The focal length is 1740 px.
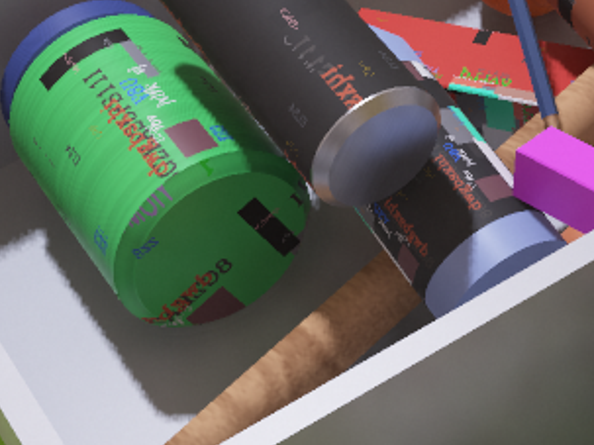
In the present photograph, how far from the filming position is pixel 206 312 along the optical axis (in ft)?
2.258

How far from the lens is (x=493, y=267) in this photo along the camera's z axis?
612mm

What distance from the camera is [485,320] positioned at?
53.0 cm

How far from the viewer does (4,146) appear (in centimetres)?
77.9

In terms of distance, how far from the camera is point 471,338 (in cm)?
53.0

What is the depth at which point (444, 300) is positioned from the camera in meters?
0.624
